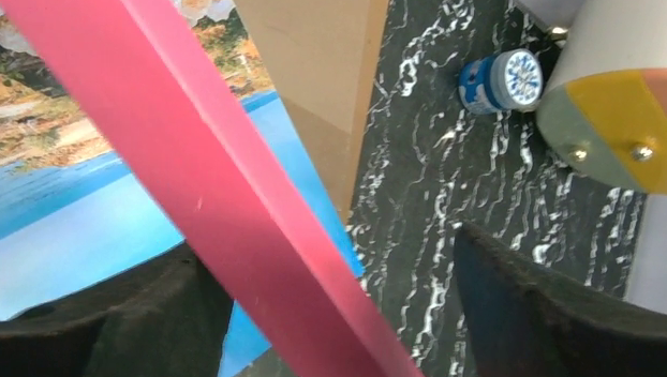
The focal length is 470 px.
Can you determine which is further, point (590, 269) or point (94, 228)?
point (590, 269)

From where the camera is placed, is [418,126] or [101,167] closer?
[101,167]

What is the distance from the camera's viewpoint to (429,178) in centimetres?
52.5

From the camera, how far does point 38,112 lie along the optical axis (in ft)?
1.11

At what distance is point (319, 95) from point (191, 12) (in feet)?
0.44

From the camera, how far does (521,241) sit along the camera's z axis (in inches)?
23.88

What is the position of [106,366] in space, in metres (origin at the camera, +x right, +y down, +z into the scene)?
(-0.034, 0.027, 0.072)

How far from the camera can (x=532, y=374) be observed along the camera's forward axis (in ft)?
0.28

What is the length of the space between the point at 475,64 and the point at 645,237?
49.3 cm

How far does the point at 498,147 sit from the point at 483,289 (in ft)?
1.64

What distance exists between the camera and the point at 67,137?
0.35 meters

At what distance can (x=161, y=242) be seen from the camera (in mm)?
383

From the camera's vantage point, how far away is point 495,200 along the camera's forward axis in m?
0.58

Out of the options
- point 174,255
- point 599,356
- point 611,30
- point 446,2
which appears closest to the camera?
point 599,356

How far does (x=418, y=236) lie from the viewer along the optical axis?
1.706 feet

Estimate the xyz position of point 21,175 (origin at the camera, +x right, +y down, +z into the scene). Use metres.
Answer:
(-0.220, -0.010, 0.335)

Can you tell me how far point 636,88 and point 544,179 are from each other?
0.21 metres

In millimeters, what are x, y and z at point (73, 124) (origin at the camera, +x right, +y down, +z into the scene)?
(-192, -48, 349)

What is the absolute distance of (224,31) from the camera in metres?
0.40

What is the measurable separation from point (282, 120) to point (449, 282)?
278 millimetres

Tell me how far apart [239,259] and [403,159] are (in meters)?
0.42

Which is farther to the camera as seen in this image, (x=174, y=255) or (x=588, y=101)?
(x=588, y=101)

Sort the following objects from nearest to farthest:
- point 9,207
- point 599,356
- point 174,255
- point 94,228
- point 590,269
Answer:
point 599,356, point 174,255, point 9,207, point 94,228, point 590,269
